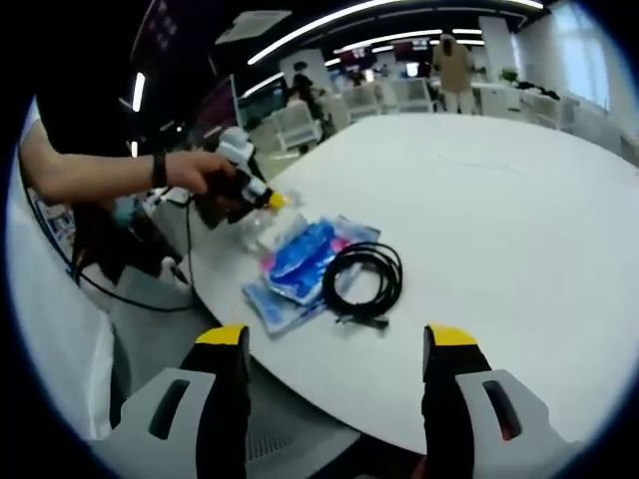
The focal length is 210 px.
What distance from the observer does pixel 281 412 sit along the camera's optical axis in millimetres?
168

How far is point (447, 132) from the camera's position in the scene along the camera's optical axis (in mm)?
614

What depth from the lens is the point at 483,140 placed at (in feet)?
1.641

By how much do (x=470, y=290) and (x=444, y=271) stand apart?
0.046 m

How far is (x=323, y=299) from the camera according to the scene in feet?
0.870

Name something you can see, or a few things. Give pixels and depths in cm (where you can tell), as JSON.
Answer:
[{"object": "black cable", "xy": [366, 280]}, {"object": "blue packs", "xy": [299, 261], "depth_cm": 29.2}]

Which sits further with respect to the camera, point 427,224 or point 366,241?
point 427,224

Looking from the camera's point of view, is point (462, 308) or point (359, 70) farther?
point (359, 70)

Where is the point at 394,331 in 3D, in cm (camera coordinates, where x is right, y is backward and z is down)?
(7.4, -21.2, 11.0)

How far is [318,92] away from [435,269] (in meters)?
3.507

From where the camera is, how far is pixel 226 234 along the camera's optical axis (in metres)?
0.509

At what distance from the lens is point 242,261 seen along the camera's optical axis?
1.297ft

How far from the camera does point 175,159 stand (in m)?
0.251

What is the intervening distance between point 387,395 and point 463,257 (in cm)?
20.1

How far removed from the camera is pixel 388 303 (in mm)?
230

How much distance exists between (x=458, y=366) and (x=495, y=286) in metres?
0.207

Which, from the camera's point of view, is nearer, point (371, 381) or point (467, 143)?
point (371, 381)

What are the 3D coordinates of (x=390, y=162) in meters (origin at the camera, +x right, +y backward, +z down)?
(0.167, -0.532, -0.194)
